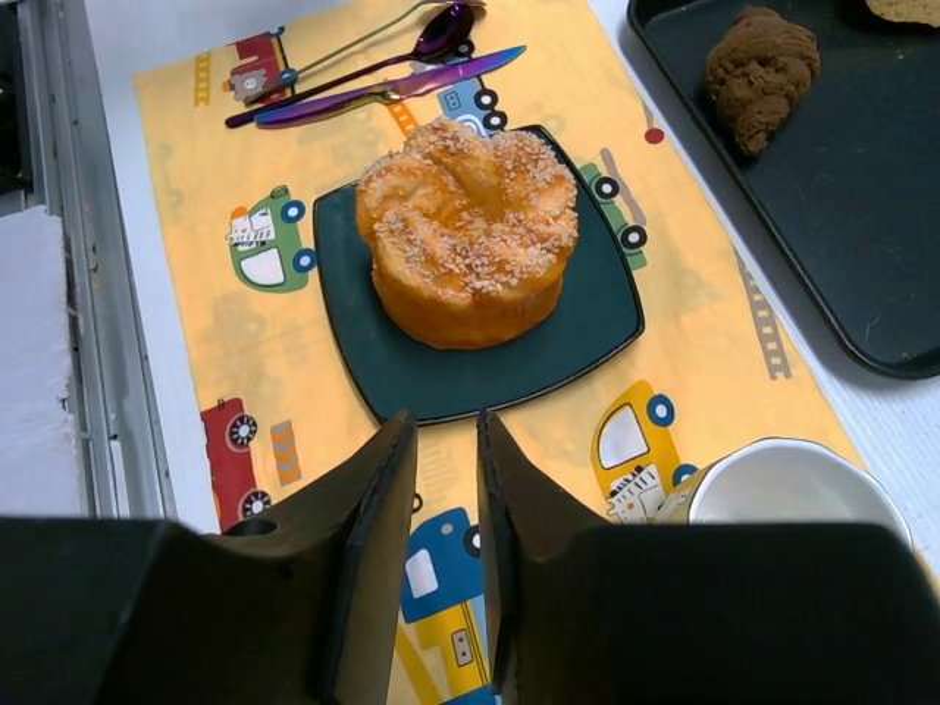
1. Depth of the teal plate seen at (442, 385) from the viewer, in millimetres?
342 mm
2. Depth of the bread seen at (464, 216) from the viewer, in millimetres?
326 mm
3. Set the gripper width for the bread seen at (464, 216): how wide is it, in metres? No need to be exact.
0.11 m
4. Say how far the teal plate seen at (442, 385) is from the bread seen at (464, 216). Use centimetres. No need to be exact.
10 cm
